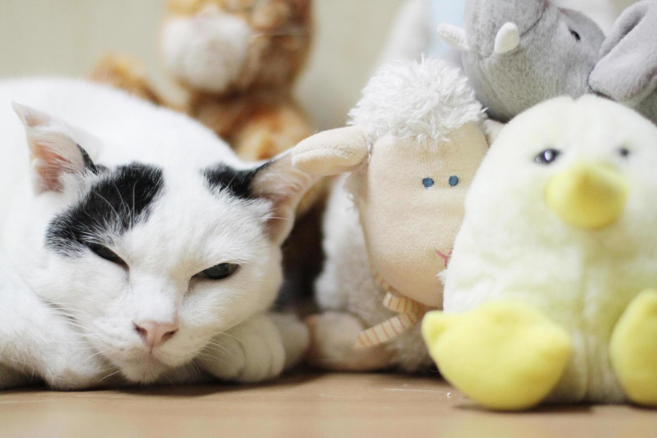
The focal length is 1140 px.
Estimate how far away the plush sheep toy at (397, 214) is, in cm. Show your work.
Opposite edges: (427, 59), (339, 370)
True span ≈ 13.3 cm
Apparent span = √((427 - 339)² + (370 - 59)²) = 323 px
Distance from the camera = focal length · true span / apparent span = 1140 · 13.3 / 323 = 46.9 cm
